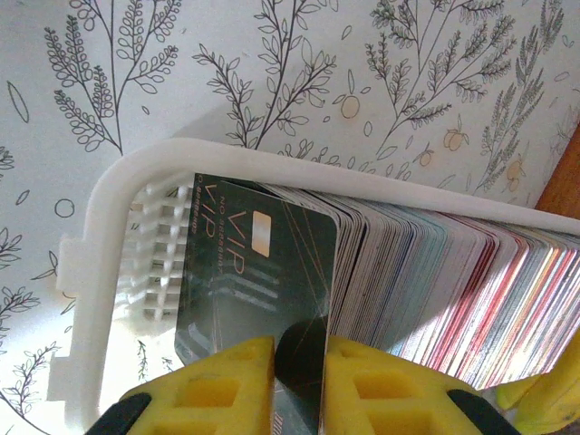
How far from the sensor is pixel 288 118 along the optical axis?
135mm

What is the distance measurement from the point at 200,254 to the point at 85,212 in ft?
0.132

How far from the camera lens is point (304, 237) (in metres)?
0.084

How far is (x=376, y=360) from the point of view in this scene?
0.074 metres

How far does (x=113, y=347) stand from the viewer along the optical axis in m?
0.141

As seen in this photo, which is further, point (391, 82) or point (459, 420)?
point (391, 82)

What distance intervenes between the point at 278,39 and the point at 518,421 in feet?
1.184

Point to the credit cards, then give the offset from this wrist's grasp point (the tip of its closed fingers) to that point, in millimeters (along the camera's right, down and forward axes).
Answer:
(445, 281), offset (53, -13, 31)

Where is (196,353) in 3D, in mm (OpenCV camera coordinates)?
(-36, 52, 133)

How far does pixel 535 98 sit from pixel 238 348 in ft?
0.684

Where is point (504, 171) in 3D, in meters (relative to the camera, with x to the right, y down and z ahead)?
(0.126, -0.027, 0.208)

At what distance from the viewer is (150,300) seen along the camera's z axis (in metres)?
0.139

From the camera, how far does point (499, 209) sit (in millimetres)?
150

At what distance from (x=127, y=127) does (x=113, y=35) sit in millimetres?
26

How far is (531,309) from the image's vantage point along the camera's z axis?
0.168 metres

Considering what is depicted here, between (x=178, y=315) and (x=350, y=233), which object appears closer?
(x=350, y=233)

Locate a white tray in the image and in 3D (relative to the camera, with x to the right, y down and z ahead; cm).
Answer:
[163, 172], at (-3.1, -1.1, 8.5)

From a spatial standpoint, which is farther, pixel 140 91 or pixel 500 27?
pixel 500 27

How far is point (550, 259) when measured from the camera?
15.6 centimetres
